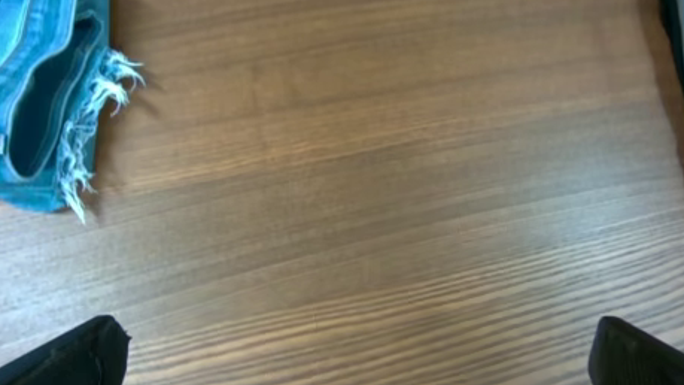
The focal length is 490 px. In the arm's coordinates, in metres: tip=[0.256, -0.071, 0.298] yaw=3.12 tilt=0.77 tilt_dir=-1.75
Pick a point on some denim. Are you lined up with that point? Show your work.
Denim: pixel (5, 70)
Going straight down, the gripper lands at: (302, 325)
Error right in the image ≈ -0.223 m
Error up in the image ≈ 0.172 m
Image right, in the arm's axes = (cos(yaw), sin(yaw)) = (cos(3.12), sin(3.12)) = (-1.000, 0.022)
Image up, in the arm's axes = (-sin(yaw), cos(yaw)) = (-0.022, -1.000)
Move = error right × image right + error up × image up = -0.223 × (-1.000, 0.022) + 0.172 × (-0.022, -1.000) = (0.219, -0.177) m
New position = tip + move = (0.256, -0.071) + (0.219, -0.177) = (0.475, -0.248) m
Distance to move = √(0.219² + (-0.177)²) = 0.282 m
Lined up (within 0.02 m)? 0.282 ≥ 0.02, so no
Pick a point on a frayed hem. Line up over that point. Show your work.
Frayed hem: pixel (116, 70)
Going straight down, the gripper lands at: (302, 325)
Error right in the image ≈ -0.161 m
Error up in the image ≈ 0.198 m
Image right, in the arm's axes = (cos(yaw), sin(yaw)) = (cos(3.12), sin(3.12)) = (-1.000, 0.022)
Image up, in the arm's axes = (-sin(yaw), cos(yaw)) = (-0.022, -1.000)
Move = error right × image right + error up × image up = -0.161 × (-1.000, 0.022) + 0.198 × (-0.022, -1.000) = (0.157, -0.202) m
New position = tip + move = (0.256, -0.071) + (0.157, -0.202) = (0.413, -0.273) m
Distance to move = √(0.157² + (-0.202)²) = 0.256 m
Lined up before the move (within 0.02 m)? 0.256 ≥ 0.02, so no
